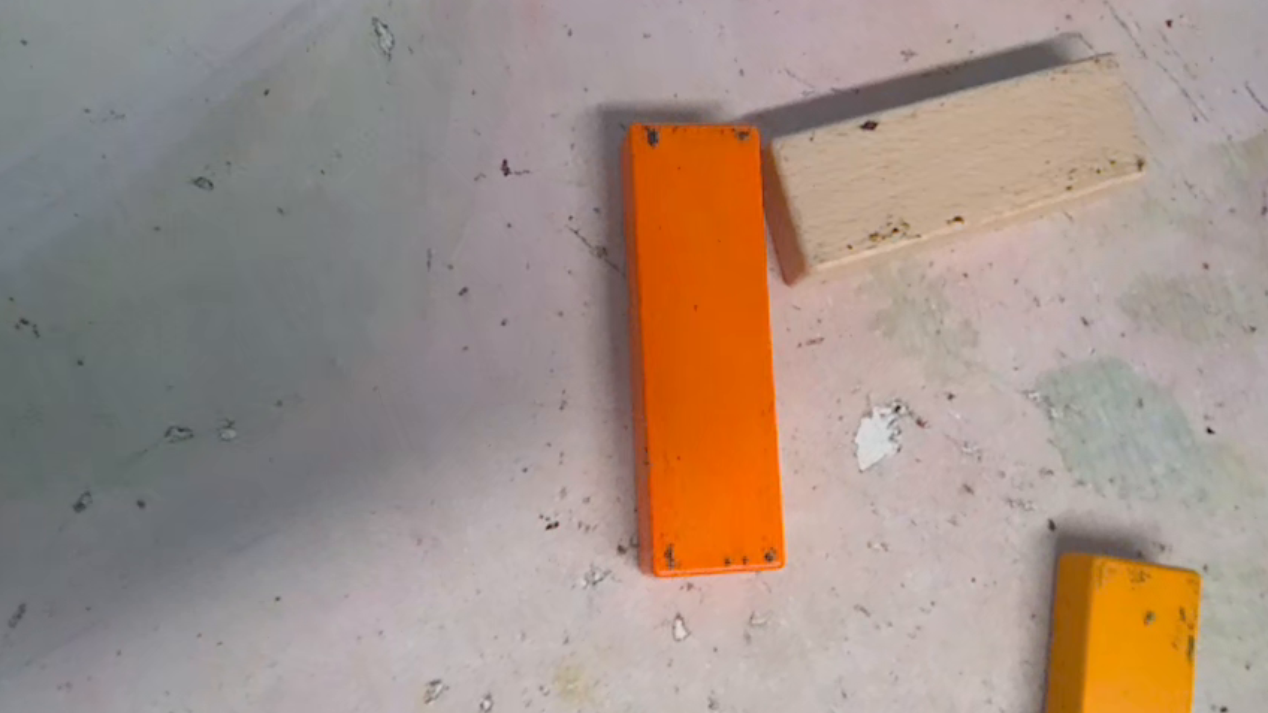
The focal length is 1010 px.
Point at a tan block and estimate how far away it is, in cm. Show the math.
Location: (956, 162)
Opposite edges: (934, 97), (968, 232)
Span in the image = sqrt((968 - 934)^2 + (232 - 97)^2) = 139 px
True span: about 2.9 cm
Distance = focal length * true span / span in the image = 1010 * 2.9 / 139 = 21.1 cm
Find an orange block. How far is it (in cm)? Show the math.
Location: (703, 349)
Opposite edges: (631, 352), (771, 344)
Span in the image = sqrt((771 - 631)^2 + (352 - 344)^2) = 140 px
True span: about 2.9 cm
Distance = focal length * true span / span in the image = 1010 * 2.9 / 140 = 20.9 cm
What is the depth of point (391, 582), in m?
0.205
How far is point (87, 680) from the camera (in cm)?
19.3
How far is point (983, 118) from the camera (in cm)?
22.5
